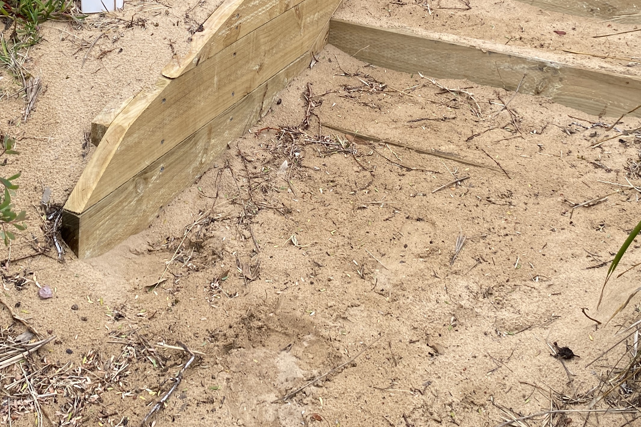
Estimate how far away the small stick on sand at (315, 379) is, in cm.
229.3
